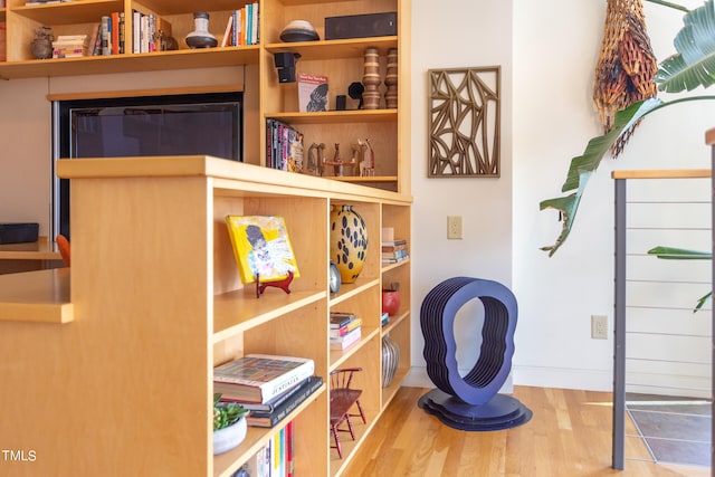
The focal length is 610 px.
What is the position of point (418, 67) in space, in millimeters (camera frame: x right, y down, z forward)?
(318, -892, 3164)

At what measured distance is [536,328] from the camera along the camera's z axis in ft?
10.4

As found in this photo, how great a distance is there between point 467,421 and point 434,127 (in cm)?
146

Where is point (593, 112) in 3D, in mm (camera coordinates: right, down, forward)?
(1200, -641, 3080)

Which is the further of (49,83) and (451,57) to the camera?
(49,83)

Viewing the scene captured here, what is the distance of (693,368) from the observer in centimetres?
303

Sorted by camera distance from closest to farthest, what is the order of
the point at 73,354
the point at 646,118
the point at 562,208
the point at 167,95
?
the point at 73,354 → the point at 562,208 → the point at 646,118 → the point at 167,95

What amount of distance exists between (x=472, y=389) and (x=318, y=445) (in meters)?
1.09

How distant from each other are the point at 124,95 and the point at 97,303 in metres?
2.80

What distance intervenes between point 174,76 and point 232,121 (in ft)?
1.45

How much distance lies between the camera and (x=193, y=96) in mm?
3527

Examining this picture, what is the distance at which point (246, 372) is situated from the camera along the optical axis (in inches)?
61.2

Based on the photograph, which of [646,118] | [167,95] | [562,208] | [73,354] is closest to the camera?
[73,354]

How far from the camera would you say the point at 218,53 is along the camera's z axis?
10.4 ft

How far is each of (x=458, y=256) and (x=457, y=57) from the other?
3.34 feet

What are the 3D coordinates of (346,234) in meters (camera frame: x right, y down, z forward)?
(-0.04, -0.02, 2.21)

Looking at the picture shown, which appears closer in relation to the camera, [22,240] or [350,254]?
[350,254]

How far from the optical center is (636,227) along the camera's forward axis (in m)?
3.05

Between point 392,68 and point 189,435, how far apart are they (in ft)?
7.69

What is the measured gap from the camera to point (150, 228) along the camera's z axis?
107 centimetres

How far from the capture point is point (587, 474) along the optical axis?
6.87 feet

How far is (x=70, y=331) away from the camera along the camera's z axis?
1.11 meters
